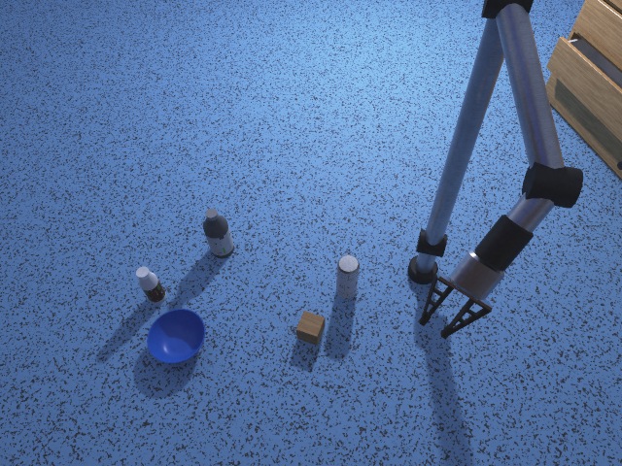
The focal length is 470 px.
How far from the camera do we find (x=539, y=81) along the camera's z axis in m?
0.66

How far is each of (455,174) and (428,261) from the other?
0.29m

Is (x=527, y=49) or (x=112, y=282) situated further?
(x=112, y=282)

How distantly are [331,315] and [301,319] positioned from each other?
0.10m

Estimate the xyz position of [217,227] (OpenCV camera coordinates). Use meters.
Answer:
(-0.237, -0.014, 1.177)

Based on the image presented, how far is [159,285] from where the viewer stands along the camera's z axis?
116.1cm

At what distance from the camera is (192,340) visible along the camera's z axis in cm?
113.6

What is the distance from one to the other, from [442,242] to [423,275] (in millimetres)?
136

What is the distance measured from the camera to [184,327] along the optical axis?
3.786 ft

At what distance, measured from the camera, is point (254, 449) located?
39.12 inches

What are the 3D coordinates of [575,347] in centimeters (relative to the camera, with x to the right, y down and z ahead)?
(63.1, 27.2, 110.9)

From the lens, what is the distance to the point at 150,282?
3.676 ft

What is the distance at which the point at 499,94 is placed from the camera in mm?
1648

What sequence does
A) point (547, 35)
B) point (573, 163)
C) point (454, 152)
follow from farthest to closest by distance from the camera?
point (547, 35)
point (573, 163)
point (454, 152)

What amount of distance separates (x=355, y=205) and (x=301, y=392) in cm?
56.5

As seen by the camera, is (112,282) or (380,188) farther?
(380,188)

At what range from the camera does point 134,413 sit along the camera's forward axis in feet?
3.42
